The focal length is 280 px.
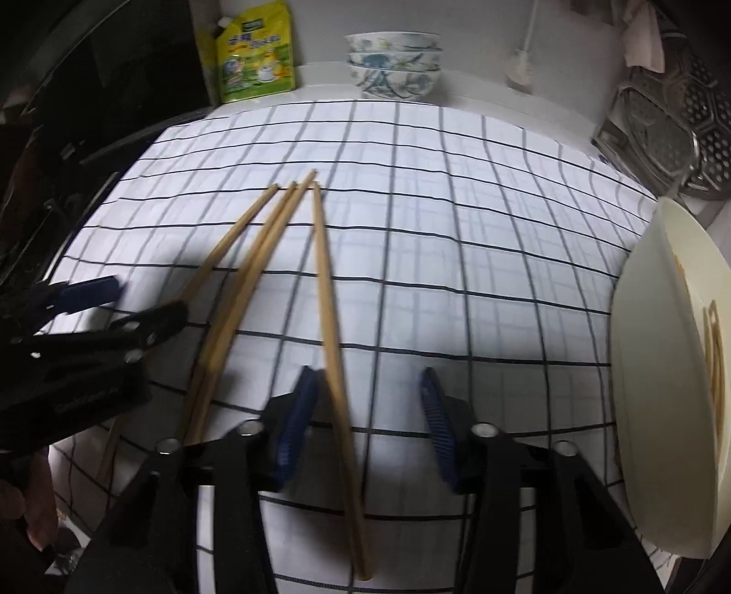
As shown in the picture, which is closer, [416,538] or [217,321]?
[416,538]

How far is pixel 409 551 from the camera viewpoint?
86 millimetres

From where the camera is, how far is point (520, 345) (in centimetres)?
13.5

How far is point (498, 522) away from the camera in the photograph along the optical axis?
0.042 m

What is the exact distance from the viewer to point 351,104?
245 millimetres

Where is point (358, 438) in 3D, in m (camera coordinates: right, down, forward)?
(-0.003, 0.055, 0.112)

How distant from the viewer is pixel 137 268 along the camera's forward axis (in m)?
0.155

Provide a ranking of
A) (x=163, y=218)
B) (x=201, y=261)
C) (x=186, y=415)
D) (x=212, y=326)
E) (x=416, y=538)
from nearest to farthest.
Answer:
1. (x=416, y=538)
2. (x=186, y=415)
3. (x=212, y=326)
4. (x=201, y=261)
5. (x=163, y=218)

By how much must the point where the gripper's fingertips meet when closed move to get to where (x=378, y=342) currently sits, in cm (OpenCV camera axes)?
(0.5, -2.2, 0.6)

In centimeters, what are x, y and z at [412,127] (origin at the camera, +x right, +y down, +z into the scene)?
(4.6, -18.6, 23.7)

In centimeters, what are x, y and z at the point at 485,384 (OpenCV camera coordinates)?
(5.8, 3.6, 12.5)

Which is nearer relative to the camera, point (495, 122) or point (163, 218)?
point (163, 218)

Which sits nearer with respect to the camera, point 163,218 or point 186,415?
point 186,415

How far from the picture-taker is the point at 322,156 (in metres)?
0.213

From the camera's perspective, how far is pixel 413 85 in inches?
9.55

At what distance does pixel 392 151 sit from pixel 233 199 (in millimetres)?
141

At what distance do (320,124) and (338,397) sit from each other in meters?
0.261

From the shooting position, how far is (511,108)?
0.327 metres

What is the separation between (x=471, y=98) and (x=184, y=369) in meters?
0.501

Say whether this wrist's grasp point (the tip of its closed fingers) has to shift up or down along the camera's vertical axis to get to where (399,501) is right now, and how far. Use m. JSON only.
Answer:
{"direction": "down", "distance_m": 0.044}

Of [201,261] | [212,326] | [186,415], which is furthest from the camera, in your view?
[201,261]

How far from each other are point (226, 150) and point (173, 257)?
14.4cm

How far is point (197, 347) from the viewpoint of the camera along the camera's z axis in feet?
0.426

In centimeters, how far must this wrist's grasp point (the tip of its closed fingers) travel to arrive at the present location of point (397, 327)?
3.3

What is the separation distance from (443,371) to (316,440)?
6.6cm

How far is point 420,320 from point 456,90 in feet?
1.358

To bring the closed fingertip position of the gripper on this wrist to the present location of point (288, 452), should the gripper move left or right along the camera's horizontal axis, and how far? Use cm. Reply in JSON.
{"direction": "left", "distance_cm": 2.3}
